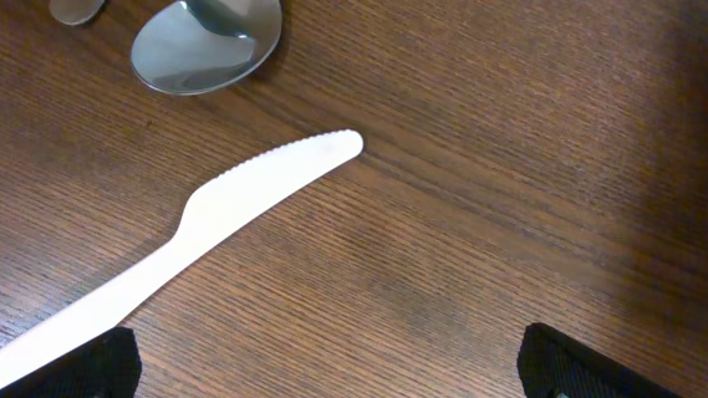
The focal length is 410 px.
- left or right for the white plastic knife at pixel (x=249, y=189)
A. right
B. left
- B. left
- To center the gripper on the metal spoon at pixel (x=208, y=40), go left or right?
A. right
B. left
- B. left
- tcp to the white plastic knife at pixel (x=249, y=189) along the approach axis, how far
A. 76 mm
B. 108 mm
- A. 76 mm
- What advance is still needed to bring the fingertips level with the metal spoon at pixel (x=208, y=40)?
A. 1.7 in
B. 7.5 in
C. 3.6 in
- C. 3.6 in
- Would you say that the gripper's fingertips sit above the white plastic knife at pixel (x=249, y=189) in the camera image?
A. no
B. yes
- A. no
